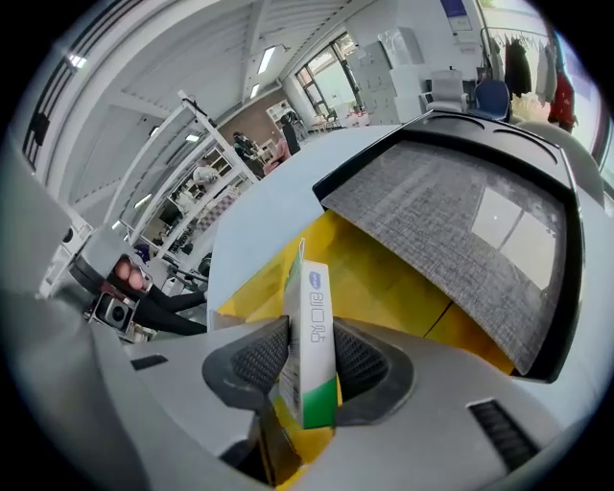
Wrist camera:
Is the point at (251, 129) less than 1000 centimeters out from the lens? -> yes
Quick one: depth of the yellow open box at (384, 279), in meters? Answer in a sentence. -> In camera coordinates, the yellow open box at (384, 279) has a depth of 0.150 meters.
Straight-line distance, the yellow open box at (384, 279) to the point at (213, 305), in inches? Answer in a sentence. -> distance from the yellow open box at (384, 279) to the point at (213, 305) is roughly 12.8 inches
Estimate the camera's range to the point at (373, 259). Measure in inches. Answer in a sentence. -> The z-distance from the camera to the point at (373, 259) is 6.6 inches.
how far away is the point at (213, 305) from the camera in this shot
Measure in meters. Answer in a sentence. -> Relative to the camera, the point at (213, 305) sits at a depth of 0.266 meters.
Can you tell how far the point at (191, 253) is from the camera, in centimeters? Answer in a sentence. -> The point at (191, 253) has a depth from the camera of 168.1 centimeters.
